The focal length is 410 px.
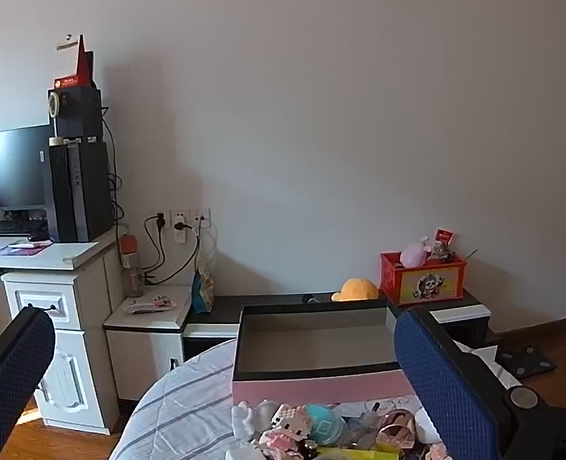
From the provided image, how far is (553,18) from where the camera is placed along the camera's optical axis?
1610mm

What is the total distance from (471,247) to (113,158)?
1.69m

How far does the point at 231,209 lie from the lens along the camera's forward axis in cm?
171.8

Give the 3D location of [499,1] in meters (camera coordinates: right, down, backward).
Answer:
(1.116, -1.066, -1.591)

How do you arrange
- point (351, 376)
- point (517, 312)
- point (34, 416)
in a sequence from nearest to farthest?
point (351, 376) < point (34, 416) < point (517, 312)

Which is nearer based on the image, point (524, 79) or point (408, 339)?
point (408, 339)

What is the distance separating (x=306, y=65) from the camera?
5.318 feet

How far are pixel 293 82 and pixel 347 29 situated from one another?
34.4 cm

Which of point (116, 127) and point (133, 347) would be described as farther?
point (116, 127)

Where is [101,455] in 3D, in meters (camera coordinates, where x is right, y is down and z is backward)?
(-0.621, 0.846, -1.229)

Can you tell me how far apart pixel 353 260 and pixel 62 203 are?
121.1 centimetres

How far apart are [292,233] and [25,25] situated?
1.62m

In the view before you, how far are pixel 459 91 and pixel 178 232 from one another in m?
1.40

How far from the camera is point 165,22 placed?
1.55 m

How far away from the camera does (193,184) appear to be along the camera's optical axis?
1690 millimetres

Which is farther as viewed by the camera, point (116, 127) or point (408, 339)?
point (116, 127)

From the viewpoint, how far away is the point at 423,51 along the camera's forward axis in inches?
64.17

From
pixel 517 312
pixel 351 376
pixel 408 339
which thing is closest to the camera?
pixel 408 339

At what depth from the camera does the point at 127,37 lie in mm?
1556

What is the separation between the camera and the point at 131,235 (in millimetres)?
1619

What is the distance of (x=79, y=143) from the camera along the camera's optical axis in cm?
131.8

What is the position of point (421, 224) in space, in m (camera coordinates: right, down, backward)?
(0.623, -0.016, -1.768)

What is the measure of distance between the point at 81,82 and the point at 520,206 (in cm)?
203.4
